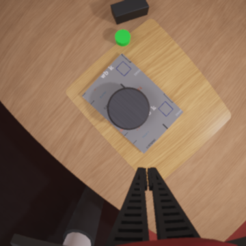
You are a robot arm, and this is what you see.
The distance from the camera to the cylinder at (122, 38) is 35.5 cm.
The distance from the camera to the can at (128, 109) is 35.1 cm.
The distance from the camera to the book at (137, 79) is 37.8 cm.
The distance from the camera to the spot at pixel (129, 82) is 37.9 cm.
